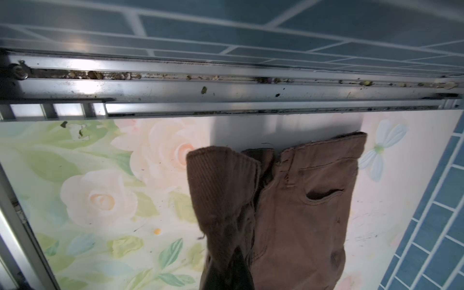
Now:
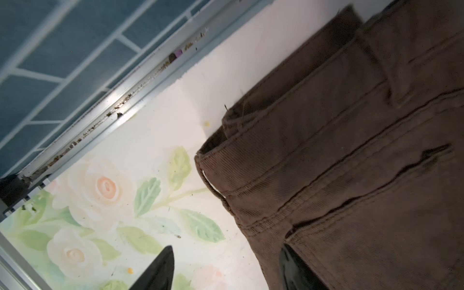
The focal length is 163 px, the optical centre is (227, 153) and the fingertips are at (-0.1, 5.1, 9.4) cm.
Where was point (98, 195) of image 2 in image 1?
[174, 157]
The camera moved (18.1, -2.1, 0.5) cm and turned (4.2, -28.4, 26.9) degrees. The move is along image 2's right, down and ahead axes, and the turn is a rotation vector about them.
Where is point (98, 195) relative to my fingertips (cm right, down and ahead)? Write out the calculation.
In image 1: (174, 157)
Lens distortion: small
Without the rotation = (174, 157) rotated by (-4.2, 28.4, -26.9) degrees = (264, 173)
Shift in x = 264 - 98 = 166 px
Pixels from centre = 264 - 227 = 37 px
Depth = (focal length * move right - pixels from centre * move ahead) / shift = (163 * 18.1 - 37 * 0.5) / 166 = (2950.3 - 18.5) / 166 = 2931.8 / 166 = 17.7 cm
Right of the camera ~ -14.0 cm
Down from the camera ~ 4.2 cm
From the fingertips = (right, down, depth) - fingertips = (-14.0, 4.2, 17.7) - (-0.1, 5.1, 9.4) = (-13.9, -0.9, 8.3) cm
Would closing now pinch that exact spot? no
